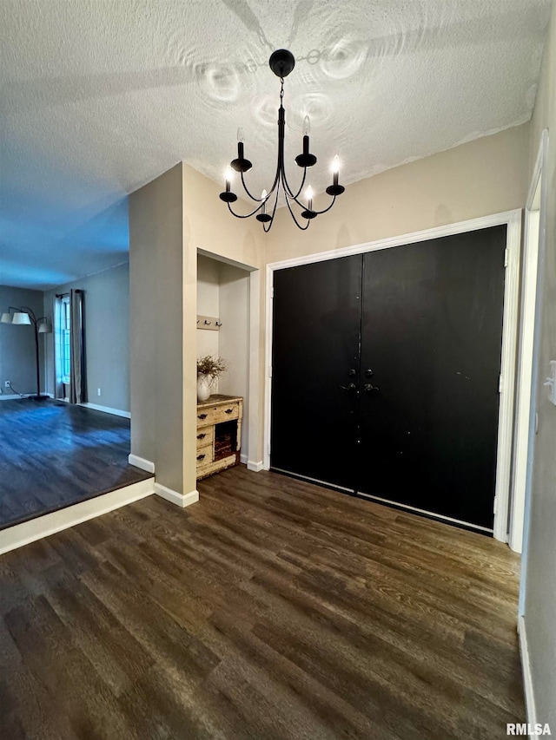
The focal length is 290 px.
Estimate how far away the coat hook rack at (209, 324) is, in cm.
345.5
